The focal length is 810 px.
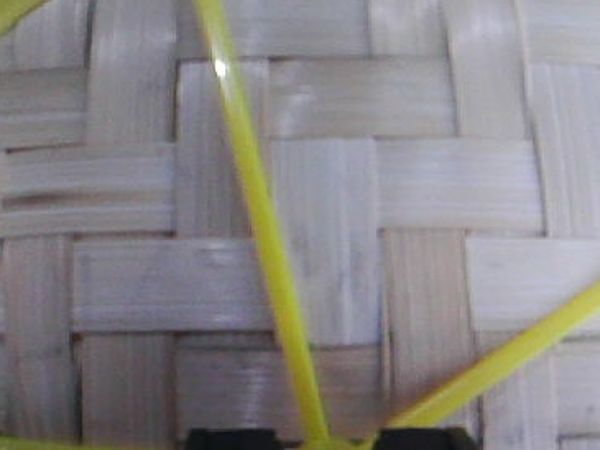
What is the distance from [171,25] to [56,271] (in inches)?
1.72

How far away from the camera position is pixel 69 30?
137 mm

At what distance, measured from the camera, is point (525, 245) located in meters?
0.127

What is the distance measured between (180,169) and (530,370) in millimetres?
63

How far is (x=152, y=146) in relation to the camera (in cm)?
12.9

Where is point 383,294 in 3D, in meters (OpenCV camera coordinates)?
(0.013, 0.011, 0.124)

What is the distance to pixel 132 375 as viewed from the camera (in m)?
0.122

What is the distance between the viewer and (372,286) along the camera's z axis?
0.406 ft

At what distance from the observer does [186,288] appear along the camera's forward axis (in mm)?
123

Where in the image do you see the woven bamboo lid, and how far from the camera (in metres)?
(324, 225), 0.125 metres

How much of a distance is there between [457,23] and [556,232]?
3.8cm

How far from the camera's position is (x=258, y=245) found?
124 millimetres

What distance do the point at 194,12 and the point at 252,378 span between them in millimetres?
60

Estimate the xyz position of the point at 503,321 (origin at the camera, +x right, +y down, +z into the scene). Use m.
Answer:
(0.032, 0.015, 0.125)

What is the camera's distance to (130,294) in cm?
12.3
